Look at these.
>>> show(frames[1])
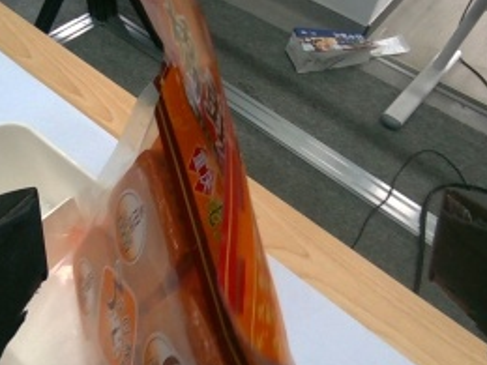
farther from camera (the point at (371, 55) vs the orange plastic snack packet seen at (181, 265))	the point at (371, 55)
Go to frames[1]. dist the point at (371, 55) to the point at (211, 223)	151.4 cm
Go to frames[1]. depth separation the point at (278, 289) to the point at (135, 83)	101.0 cm
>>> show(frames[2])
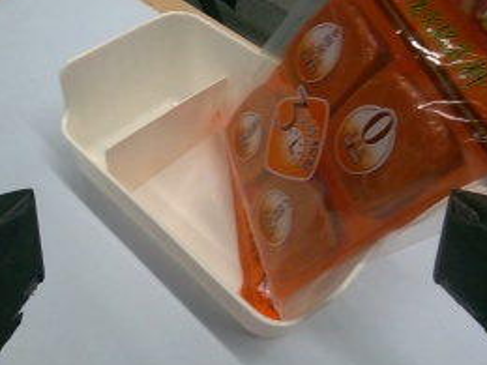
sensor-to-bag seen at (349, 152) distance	22.0 cm
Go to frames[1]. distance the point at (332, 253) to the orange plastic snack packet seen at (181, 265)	23.5 cm
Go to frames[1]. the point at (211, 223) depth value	15.3 cm
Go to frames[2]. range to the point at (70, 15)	46.7 cm
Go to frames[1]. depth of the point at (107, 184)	22.8 cm
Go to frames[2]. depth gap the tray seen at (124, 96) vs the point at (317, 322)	5.3 cm
